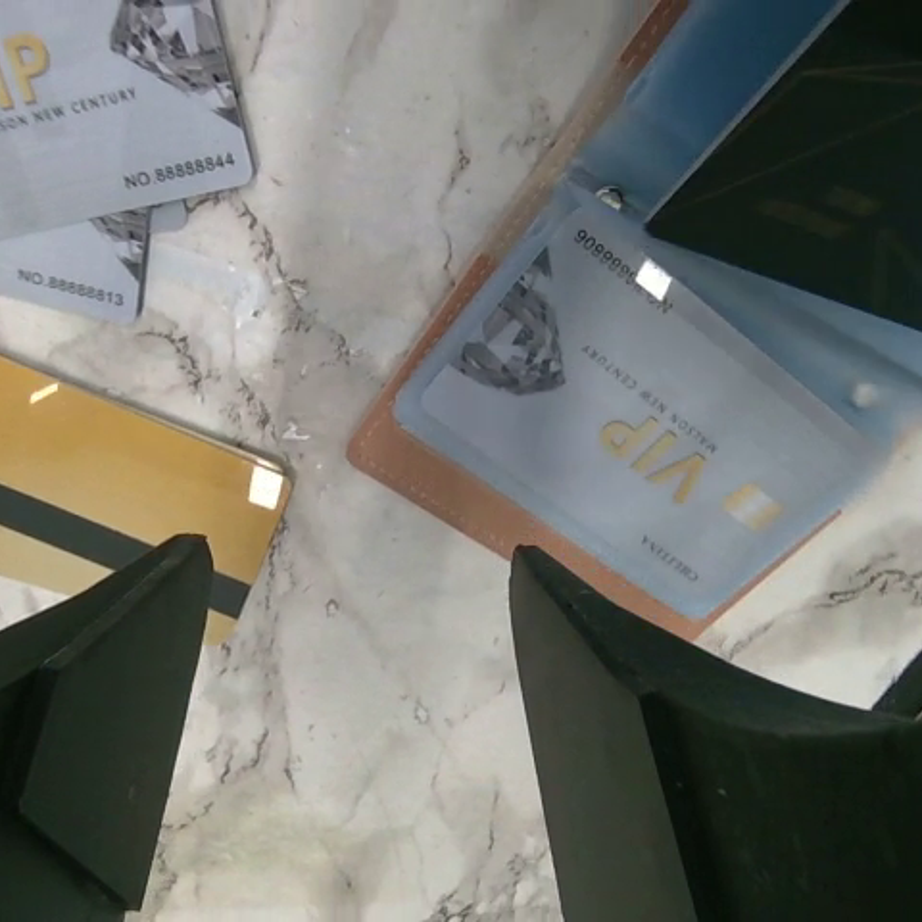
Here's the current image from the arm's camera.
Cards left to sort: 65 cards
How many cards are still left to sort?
65 cards
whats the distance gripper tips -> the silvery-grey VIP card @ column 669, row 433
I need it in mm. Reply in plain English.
The silvery-grey VIP card @ column 669, row 433 lies roughly 75 mm from the fingertips.
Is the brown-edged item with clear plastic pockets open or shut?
open
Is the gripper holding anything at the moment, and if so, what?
nothing
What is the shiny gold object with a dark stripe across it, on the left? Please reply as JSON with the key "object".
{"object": "card"}
